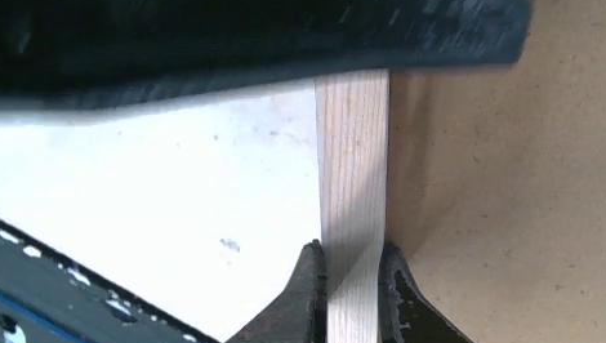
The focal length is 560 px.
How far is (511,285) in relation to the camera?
22.2 cm

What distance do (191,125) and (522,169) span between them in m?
0.143

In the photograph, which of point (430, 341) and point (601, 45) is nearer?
point (430, 341)

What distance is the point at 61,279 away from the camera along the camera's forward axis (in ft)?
1.168

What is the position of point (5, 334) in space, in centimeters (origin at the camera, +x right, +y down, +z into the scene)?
(-20.3, 11.3, 40.9)

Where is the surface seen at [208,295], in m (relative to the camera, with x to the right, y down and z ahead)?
(-0.051, 0.068, 0.313)

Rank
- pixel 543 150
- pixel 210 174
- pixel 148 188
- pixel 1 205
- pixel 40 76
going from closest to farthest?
pixel 40 76 → pixel 543 150 → pixel 210 174 → pixel 148 188 → pixel 1 205

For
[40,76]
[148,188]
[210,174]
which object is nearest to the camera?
[40,76]

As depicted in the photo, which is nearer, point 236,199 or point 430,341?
point 430,341

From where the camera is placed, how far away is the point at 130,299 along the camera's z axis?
13.49 inches

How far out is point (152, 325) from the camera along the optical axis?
34.5 centimetres

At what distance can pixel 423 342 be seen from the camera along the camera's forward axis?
0.083 meters

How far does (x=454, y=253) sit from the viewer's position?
0.733ft

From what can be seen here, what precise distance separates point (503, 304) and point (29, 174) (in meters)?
0.253

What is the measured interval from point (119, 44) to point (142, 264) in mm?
262

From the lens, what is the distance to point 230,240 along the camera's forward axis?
0.283 m

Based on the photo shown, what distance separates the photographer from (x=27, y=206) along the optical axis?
13.12 inches

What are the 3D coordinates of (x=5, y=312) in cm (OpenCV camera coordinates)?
(-19.5, 9.4, 39.3)

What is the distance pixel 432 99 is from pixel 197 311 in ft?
0.643

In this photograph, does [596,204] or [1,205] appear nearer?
[596,204]

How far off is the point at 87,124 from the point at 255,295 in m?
0.119

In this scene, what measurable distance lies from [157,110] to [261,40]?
18.7cm

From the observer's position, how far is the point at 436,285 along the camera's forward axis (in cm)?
23.4
